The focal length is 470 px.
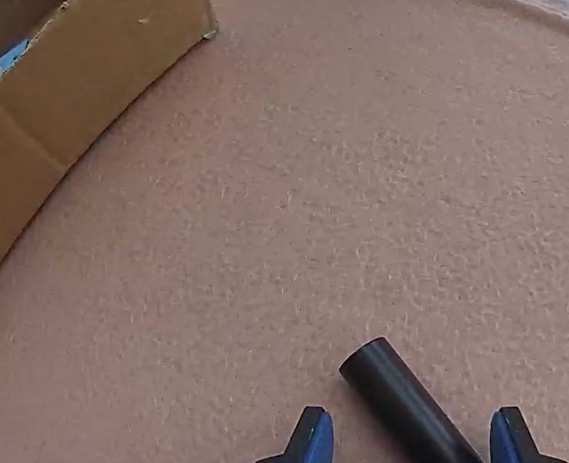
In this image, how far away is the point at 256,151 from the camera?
0.180 meters

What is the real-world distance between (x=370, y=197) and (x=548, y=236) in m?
0.063

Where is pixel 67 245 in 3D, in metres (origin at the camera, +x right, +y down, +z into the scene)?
(-0.094, 0.003, 0.186)

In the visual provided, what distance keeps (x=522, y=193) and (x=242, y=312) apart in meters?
0.104

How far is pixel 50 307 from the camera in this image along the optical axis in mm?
175

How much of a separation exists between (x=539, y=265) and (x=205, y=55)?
175mm

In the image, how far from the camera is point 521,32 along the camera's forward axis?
7.17 inches

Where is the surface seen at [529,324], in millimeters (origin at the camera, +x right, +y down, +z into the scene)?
(75, 28, 127)

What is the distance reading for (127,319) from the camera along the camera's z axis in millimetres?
163

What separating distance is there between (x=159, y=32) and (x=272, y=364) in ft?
0.494

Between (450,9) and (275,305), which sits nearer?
(275,305)

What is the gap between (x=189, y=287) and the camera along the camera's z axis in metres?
0.162

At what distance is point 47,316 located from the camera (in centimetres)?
17.4

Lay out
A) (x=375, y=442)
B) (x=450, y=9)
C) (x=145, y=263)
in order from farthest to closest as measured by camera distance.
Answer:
(x=450, y=9) > (x=145, y=263) > (x=375, y=442)

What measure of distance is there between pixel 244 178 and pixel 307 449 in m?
0.107

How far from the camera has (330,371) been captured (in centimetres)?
13.7

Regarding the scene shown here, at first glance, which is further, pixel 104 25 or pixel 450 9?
pixel 450 9

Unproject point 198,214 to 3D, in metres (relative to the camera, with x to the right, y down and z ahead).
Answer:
(-0.033, -0.007, 0.174)

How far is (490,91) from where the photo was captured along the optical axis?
0.170 m

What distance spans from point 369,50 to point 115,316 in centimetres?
14.9

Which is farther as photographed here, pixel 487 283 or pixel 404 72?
pixel 404 72

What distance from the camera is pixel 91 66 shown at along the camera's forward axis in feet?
0.577

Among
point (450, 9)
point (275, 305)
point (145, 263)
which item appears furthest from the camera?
point (450, 9)
